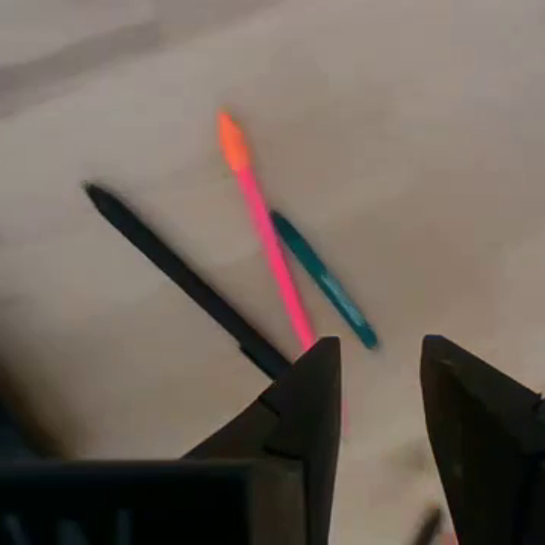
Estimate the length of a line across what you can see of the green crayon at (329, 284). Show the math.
Physical size ≈ 9.0 cm
Endpoints: (271, 211), (377, 345)
Apparent size = √((377 - 271)² + (345 - 211)²) = 171 px
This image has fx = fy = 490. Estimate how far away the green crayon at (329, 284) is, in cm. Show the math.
Depth = focal length · physical size / apparent size = 490 · 9.0 / 171 = 25.8 cm
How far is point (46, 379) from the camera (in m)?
0.252
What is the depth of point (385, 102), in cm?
22.1
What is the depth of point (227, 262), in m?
0.240
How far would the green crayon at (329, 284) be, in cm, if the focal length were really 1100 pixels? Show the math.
Depth = focal length · physical size / apparent size = 1100 · 9.0 / 171 = 57.9 cm
